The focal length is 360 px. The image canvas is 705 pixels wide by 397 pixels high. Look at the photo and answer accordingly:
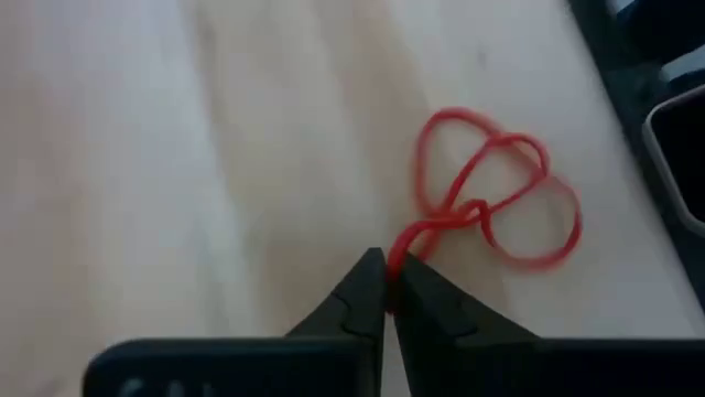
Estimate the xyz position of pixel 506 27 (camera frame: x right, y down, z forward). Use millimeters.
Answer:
(58, -67, 136)

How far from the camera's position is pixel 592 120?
0.132 metres

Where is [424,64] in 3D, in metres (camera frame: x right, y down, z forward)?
(0.025, -0.050, 0.128)

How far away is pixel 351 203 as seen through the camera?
0.378ft

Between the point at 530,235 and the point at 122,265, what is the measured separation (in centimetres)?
12.9

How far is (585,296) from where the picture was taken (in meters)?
0.118

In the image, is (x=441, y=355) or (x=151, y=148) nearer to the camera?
(x=441, y=355)

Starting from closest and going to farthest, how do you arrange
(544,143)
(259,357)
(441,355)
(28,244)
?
1. (259,357)
2. (441,355)
3. (28,244)
4. (544,143)

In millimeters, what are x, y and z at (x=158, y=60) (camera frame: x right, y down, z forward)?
(-65, -47, 117)

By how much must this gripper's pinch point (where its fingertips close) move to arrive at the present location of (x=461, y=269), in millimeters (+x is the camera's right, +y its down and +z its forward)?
(24, 3, 6)

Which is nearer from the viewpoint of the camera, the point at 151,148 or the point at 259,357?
the point at 259,357

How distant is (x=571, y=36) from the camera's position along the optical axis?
0.139 meters

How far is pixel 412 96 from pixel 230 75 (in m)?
0.062

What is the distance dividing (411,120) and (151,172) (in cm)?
8.6

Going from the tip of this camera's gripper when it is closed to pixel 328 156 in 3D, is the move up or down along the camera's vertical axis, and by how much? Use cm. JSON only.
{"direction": "up", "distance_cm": 3.4}

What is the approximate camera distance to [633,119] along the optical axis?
12.5 centimetres

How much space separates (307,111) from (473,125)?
58 mm

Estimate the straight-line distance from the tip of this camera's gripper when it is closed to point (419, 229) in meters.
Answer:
0.016

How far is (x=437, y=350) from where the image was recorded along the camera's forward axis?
0.207ft

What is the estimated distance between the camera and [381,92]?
0.124 m

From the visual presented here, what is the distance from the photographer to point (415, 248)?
0.376 ft

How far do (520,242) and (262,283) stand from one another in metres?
0.085

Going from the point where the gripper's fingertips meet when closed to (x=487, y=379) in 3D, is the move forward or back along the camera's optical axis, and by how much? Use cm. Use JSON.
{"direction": "back", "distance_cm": 6.4}

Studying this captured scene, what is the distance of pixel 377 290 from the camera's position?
0.076m

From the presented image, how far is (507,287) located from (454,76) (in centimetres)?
7.6

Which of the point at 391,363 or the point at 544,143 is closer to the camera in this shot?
the point at 391,363

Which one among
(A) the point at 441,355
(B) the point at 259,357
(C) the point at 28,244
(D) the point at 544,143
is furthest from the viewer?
(D) the point at 544,143
